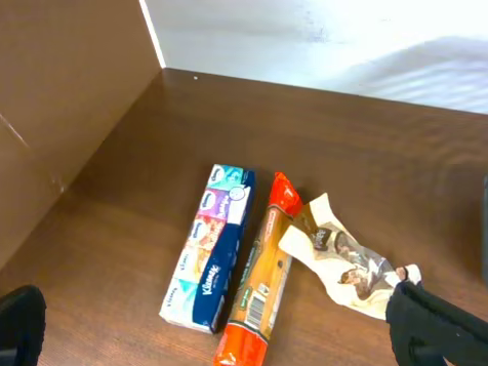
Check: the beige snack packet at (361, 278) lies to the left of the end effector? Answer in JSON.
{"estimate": false}
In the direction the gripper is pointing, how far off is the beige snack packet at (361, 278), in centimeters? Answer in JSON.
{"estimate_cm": 28.5}
